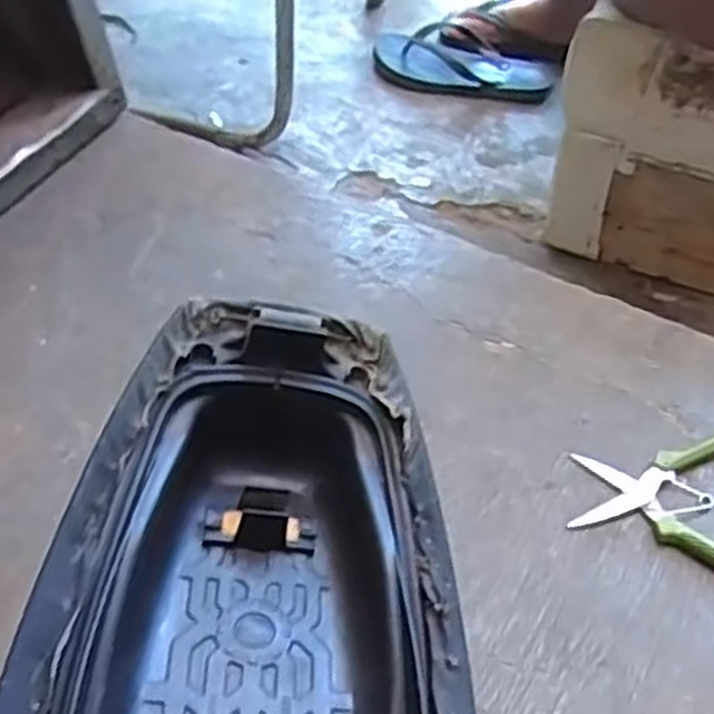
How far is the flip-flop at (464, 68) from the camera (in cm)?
128.4
